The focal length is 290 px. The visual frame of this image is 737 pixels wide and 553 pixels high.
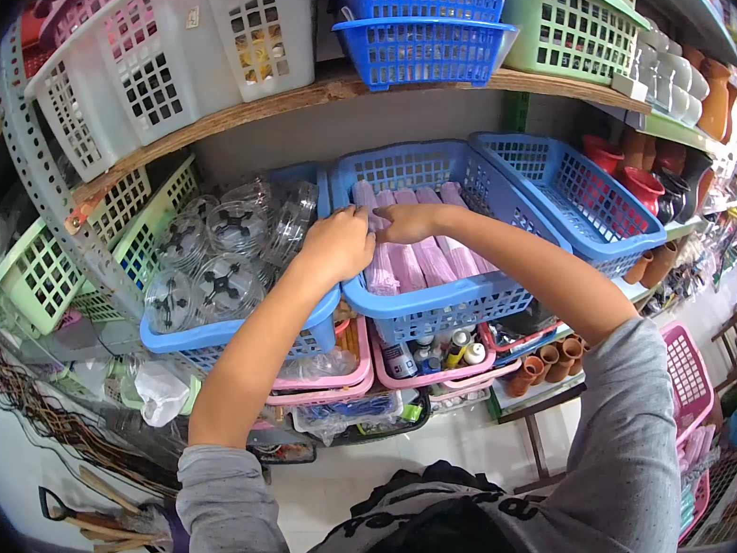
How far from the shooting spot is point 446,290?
0.307m

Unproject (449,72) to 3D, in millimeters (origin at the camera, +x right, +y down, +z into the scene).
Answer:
(58, -151, 169)

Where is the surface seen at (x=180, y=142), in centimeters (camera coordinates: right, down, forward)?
(-18.6, -13.1, 21.8)

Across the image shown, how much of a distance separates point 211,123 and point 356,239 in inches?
7.81

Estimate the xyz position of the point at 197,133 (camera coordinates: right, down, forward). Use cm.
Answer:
(-16.4, -13.4, 21.5)

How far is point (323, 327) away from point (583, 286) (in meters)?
0.321

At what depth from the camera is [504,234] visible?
0.837 feet

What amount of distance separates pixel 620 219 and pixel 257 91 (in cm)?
70.5

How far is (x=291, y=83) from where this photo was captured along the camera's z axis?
20.3cm

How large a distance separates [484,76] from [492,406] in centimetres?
136.2

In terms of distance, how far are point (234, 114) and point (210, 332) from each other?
24.0 cm

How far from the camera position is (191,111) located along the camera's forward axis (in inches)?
7.77

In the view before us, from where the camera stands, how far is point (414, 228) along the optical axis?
322mm

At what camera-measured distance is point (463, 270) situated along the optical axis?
44.5cm

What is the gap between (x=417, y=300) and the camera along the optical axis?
0.308m

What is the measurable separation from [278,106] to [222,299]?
23.0cm

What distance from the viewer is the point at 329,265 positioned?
282mm

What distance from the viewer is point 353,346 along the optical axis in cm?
68.5
